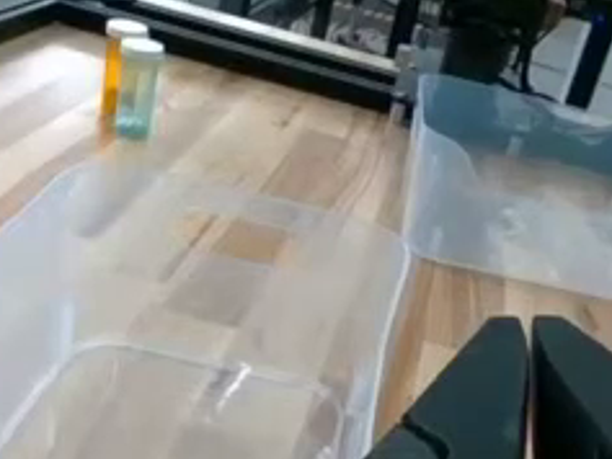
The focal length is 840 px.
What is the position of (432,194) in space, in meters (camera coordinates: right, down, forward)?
(0.077, -0.021, 0.498)

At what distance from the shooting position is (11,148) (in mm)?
542

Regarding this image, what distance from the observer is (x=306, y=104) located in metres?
0.726

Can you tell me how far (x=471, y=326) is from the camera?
45.2cm

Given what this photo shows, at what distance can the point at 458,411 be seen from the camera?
7.6 cm

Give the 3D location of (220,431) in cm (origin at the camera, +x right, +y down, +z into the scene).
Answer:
(-3.2, 8.1, 35.0)

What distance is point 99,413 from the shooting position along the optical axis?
0.350m

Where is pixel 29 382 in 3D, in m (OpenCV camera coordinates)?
(-0.107, 0.061, 0.359)

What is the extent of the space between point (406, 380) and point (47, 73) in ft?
1.325

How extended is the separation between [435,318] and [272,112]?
0.295 m

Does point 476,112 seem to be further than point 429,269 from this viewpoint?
Yes

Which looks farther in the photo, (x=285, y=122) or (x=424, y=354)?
(x=285, y=122)

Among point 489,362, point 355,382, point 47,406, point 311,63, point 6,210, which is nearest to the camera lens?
point 489,362

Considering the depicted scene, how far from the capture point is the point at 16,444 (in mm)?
331

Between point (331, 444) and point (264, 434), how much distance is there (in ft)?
0.091

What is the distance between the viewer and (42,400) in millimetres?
352

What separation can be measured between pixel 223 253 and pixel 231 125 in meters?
0.196

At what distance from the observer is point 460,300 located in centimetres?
47.3

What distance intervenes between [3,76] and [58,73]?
0.040 meters

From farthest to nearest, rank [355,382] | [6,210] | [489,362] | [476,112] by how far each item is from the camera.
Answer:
[476,112], [6,210], [355,382], [489,362]

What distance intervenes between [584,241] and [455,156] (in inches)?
3.78

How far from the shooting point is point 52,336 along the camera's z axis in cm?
38.9

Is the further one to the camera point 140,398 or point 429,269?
point 429,269
